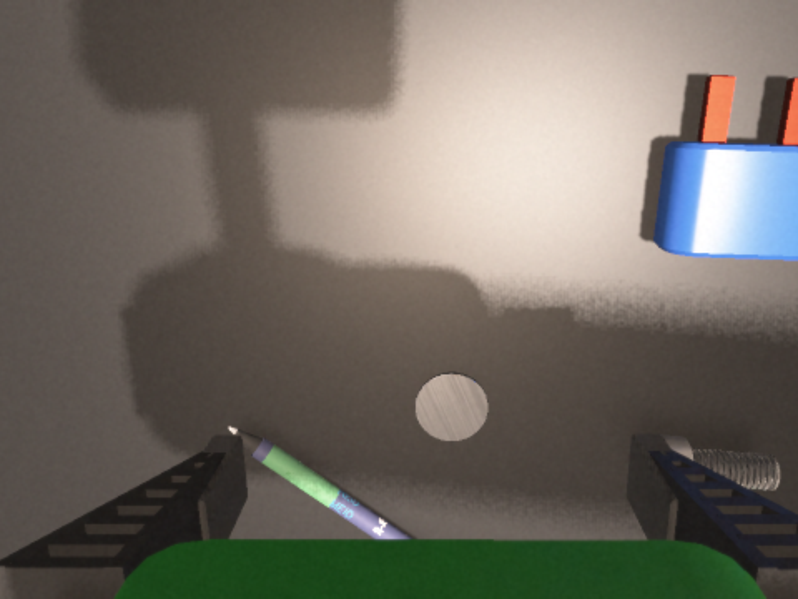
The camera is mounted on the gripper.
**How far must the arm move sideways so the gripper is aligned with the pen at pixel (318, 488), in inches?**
left 1.5 in

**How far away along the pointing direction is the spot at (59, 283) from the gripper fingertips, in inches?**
2.6 in

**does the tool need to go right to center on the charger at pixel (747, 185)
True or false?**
true

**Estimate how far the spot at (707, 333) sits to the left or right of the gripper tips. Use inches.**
right 3.4 in

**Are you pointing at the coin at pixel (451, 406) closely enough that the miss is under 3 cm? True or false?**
true

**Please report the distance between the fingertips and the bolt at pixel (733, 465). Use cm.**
11.1 cm

